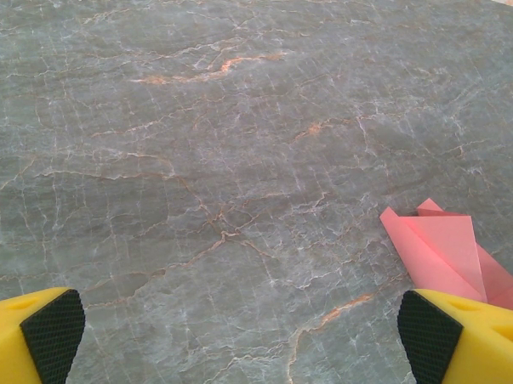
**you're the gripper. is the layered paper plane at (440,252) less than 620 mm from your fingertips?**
Yes

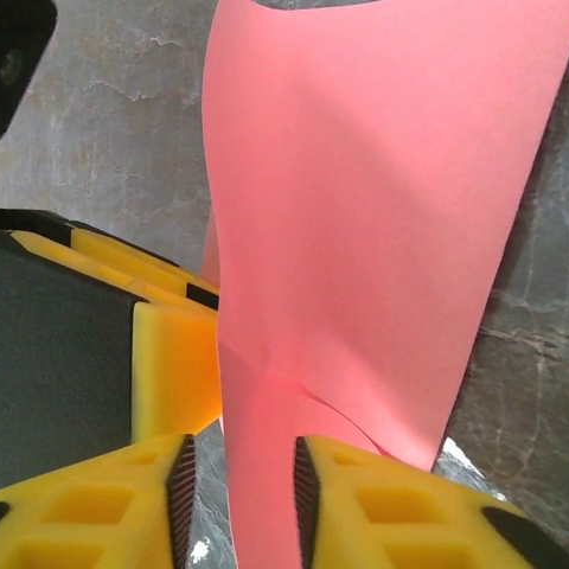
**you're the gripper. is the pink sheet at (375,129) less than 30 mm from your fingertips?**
No

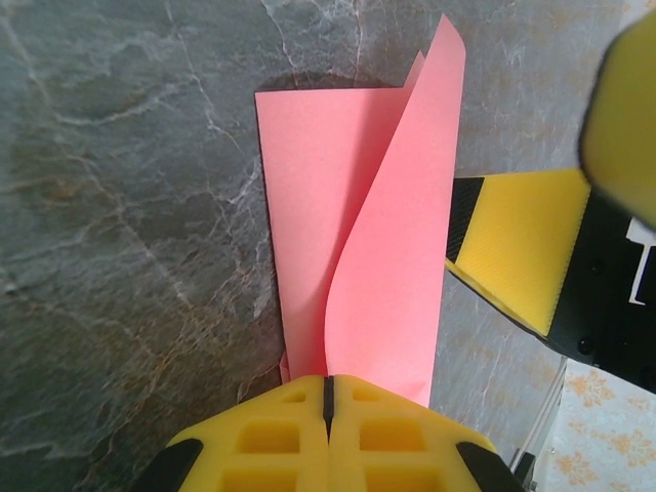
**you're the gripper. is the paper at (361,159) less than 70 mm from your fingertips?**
Yes

